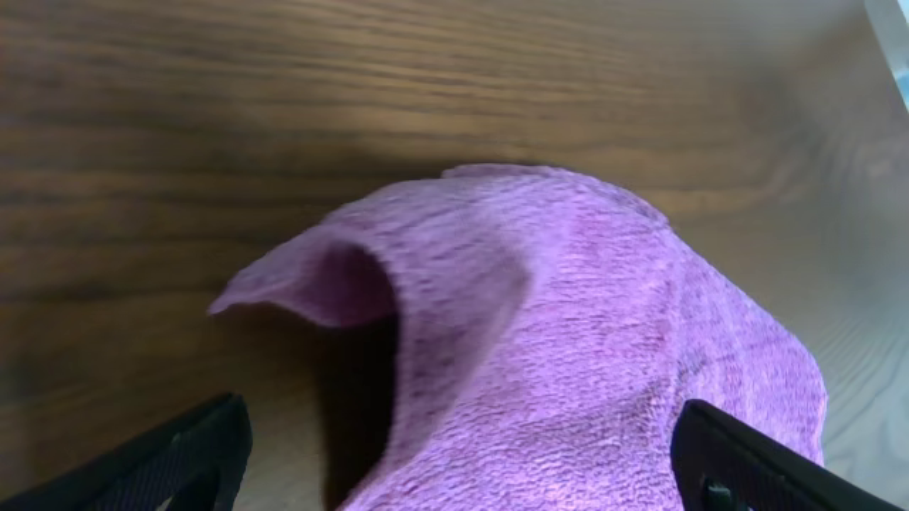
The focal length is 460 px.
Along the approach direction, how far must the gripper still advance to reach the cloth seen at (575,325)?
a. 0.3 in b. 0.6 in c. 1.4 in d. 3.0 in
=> d. 3.0 in
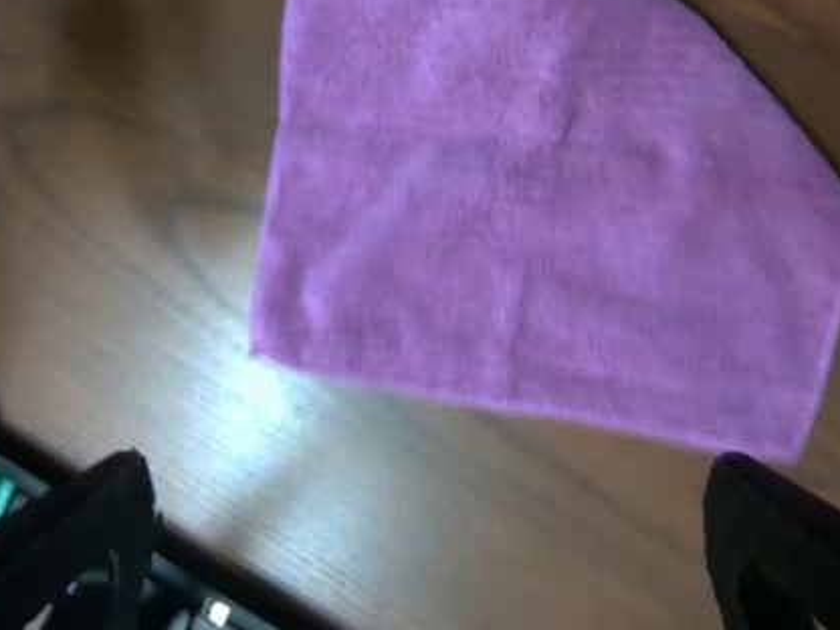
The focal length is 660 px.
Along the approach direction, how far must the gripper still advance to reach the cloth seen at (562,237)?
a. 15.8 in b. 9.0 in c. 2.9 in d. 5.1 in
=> b. 9.0 in
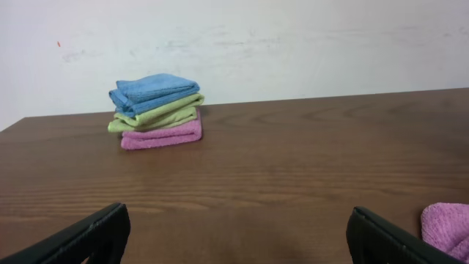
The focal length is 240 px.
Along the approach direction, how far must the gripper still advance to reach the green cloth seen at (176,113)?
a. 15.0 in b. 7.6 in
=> a. 15.0 in
